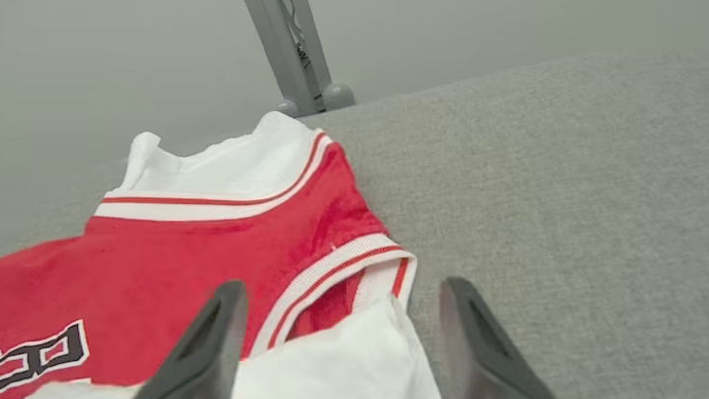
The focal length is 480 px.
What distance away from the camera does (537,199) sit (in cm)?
22.7

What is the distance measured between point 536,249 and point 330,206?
92 mm

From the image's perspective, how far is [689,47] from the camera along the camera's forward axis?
0.313 metres

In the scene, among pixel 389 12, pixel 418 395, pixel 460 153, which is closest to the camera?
pixel 418 395

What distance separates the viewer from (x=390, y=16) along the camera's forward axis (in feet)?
1.931

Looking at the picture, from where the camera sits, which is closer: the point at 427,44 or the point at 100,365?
the point at 100,365

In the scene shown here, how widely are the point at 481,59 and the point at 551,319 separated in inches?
19.56

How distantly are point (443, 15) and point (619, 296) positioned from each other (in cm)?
47.5

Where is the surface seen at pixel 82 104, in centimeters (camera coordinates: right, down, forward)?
(-36.7, -12.7, 65.0)

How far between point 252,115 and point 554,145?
48.3cm

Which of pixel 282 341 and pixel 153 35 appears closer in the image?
pixel 282 341

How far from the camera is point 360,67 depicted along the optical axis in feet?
2.080

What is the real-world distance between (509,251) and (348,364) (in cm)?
8.8

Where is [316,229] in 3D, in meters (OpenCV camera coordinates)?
(-0.018, 0.014, 0.220)

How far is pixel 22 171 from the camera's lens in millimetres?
716

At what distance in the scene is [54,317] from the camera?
0.223m

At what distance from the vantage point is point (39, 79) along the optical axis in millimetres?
628

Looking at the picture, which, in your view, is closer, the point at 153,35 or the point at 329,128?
the point at 329,128

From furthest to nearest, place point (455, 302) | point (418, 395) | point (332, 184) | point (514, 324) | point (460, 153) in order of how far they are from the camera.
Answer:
1. point (460, 153)
2. point (332, 184)
3. point (514, 324)
4. point (418, 395)
5. point (455, 302)

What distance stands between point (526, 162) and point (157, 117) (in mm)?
555

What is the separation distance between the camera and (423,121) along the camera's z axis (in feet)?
1.019

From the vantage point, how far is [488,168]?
254 mm

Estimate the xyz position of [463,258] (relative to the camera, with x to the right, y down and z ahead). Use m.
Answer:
(0.047, 0.025, 0.208)
